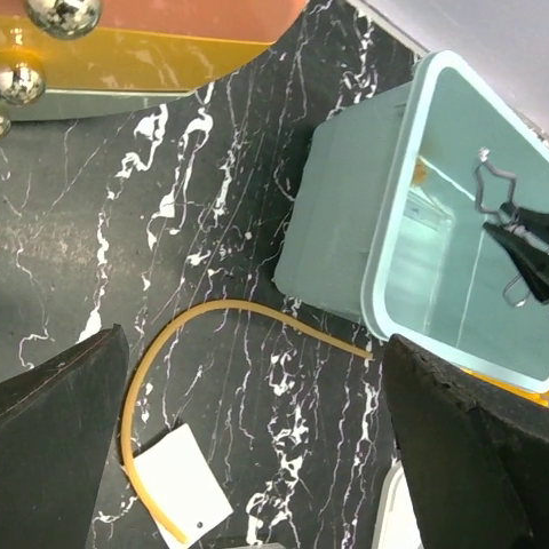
Projected onto the approach axis, the distance from the fingertips to the white tag @ x=181, y=485 comes to 4.7 centimetres.
To bring the tool in line with the white tag @ x=181, y=485, nudge it left.
The teal bin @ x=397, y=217 lies to the gripper's right.
Along the gripper's pointing direction, the teal bin lies ahead of the fingertips by 16.0 centimetres.
